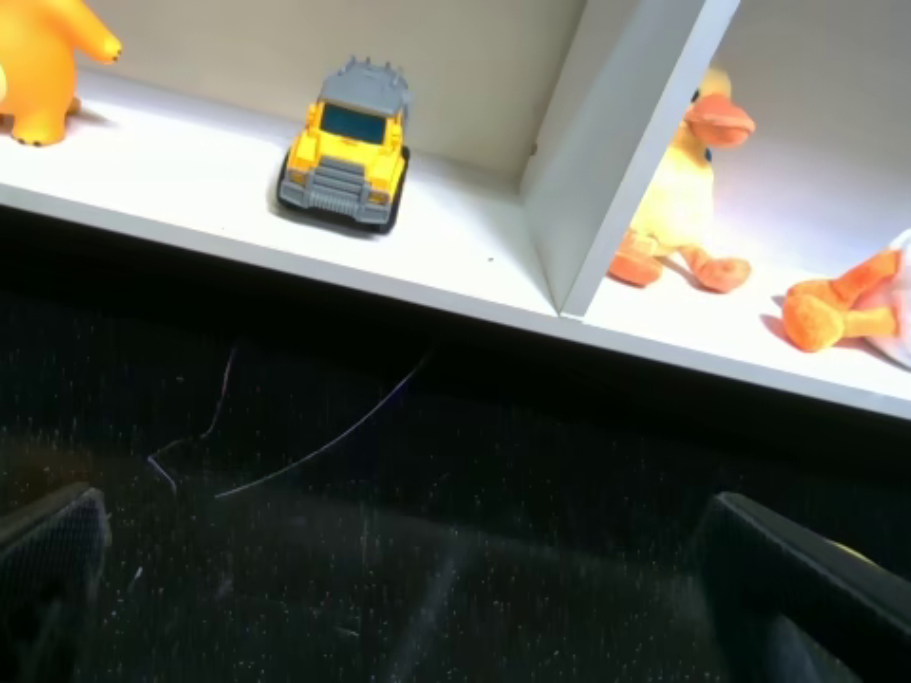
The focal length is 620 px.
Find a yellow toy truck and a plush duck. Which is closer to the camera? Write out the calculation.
Yellow toy truck: pixel (346, 160), depth ≈ 29.4 cm
Plush duck: pixel (674, 217), depth ≈ 34.5 cm
Depths: 29.4 < 34.5
Closer: yellow toy truck
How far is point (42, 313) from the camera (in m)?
0.363
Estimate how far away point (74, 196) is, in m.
0.290
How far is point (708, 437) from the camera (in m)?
0.411
